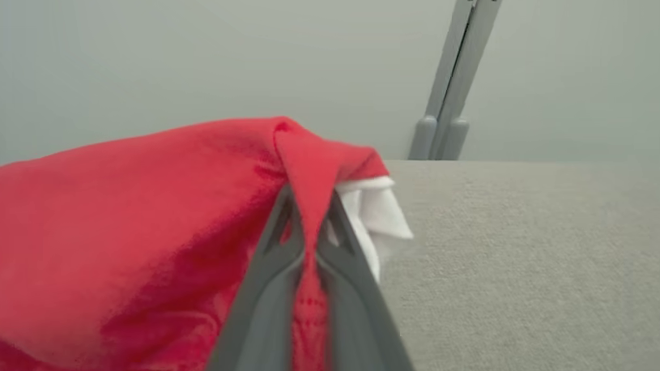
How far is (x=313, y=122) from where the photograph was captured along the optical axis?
0.76 meters

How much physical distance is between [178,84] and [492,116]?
60.3cm

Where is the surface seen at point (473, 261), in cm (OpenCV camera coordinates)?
(11.8, 6.3, 34.1)

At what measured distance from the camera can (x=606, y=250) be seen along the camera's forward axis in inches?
14.51

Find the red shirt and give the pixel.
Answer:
(102, 260)

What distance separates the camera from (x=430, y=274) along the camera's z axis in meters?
0.33

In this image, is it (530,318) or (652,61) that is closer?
(530,318)

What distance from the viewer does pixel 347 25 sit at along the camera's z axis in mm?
652

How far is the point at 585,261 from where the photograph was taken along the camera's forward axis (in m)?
0.35

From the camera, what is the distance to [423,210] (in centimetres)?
38.8

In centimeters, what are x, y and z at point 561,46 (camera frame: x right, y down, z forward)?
(40.9, -24.7, 72.0)

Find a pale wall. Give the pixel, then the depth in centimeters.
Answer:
(184, 2), 58.7 centimeters

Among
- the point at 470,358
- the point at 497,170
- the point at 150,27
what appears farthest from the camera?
the point at 150,27

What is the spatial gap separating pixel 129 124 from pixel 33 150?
0.689 ft

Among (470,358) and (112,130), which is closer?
(470,358)

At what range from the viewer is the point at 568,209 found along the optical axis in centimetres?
41.3

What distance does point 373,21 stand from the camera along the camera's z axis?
2.143 feet

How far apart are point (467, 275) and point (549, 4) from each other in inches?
22.18

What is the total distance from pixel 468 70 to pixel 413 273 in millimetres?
530
